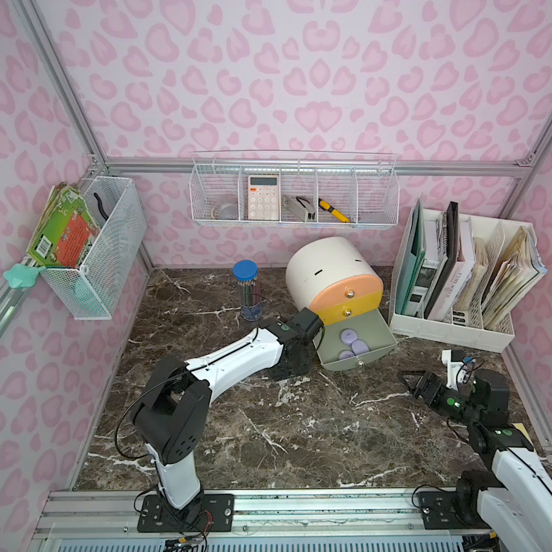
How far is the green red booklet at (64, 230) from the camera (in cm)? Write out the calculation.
Opposite edges: (46, 266), (82, 195)
Actual size ≈ 17.5 cm
Size in the image = √((82 − 46)² + (266 − 195)²) = 80 px
Focal length ≈ 340 px
Depth = focal length × actual size ÷ size in the image = 340 × 17.5 ÷ 80 = 74.4 cm
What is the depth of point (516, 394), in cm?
92.2
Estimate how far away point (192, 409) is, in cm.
45.9
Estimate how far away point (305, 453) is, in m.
0.83
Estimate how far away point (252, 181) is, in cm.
96.5
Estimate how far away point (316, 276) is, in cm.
88.6
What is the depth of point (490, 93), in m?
0.85
